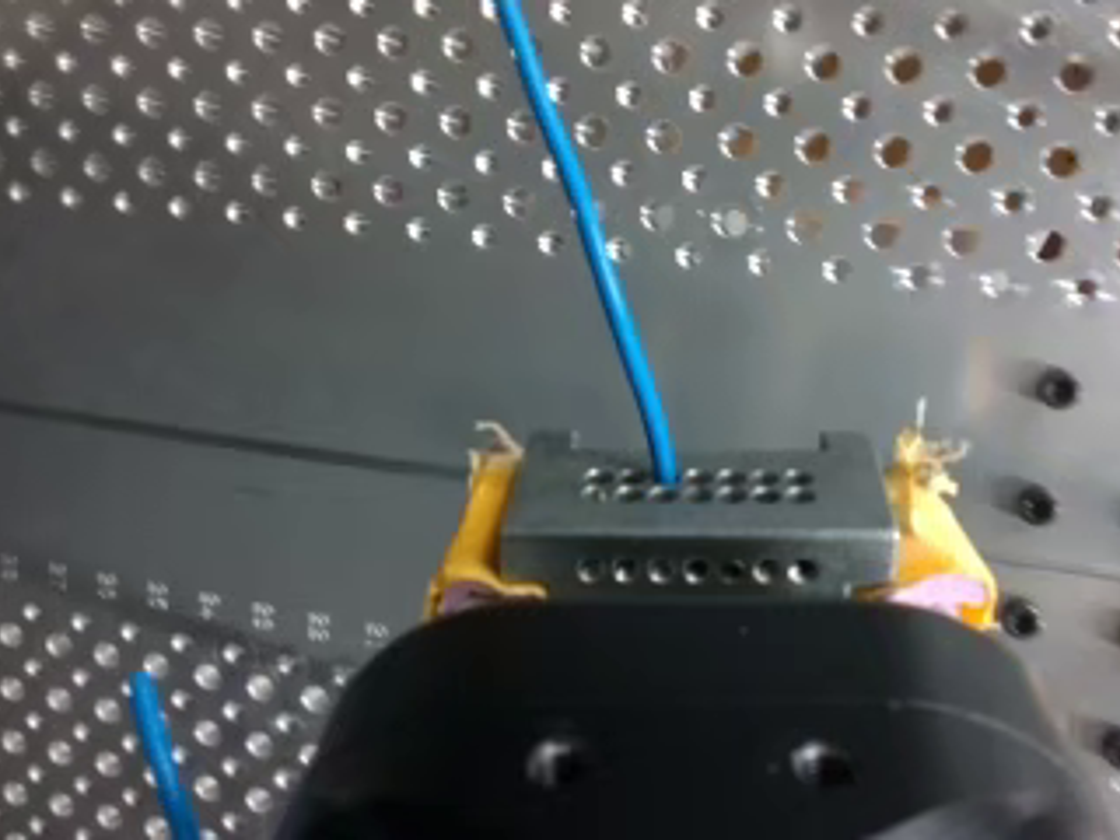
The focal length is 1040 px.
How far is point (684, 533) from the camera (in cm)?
11.2
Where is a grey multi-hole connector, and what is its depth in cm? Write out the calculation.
Location: (771, 526)
Endpoints: (509, 516), (890, 516)
Apparent size = 890 - 509 = 381 px
Real size ≈ 4.2 cm
Distance = focal length × real size / apparent size = 1040 × 4.2 / 381 = 11.5 cm
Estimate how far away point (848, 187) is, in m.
0.271
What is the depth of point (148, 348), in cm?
33.1
